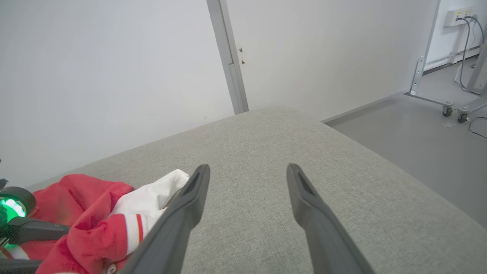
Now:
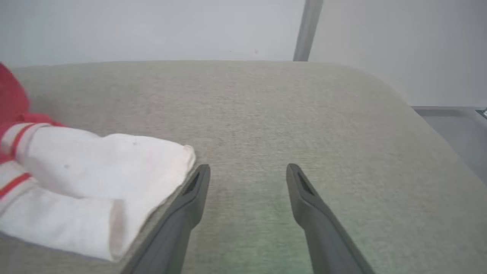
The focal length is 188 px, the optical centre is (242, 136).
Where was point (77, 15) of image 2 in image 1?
[63, 133]
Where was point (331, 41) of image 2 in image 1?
[260, 88]
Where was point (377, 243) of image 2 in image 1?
[274, 209]
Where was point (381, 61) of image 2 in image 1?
[304, 88]
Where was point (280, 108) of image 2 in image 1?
[215, 151]
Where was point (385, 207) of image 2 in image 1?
[280, 187]
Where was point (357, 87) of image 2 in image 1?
[270, 119]
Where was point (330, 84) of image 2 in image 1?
[251, 123]
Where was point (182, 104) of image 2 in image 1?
[150, 171]
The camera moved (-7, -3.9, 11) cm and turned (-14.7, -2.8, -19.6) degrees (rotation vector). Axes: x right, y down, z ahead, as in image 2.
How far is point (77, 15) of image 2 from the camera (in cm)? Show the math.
In image 1: (63, 133)
Lens distortion: too large to triangulate
Depth by eye ≈ 37.3 cm
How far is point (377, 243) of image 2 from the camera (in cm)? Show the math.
In image 1: (274, 209)
Lens distortion: too large to triangulate
Depth by eye ≈ 13.3 cm
